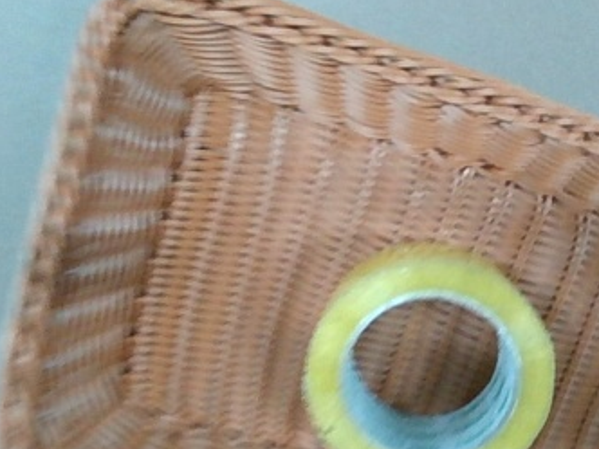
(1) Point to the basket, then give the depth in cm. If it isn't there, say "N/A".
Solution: (x=415, y=65), 28.7 centimeters
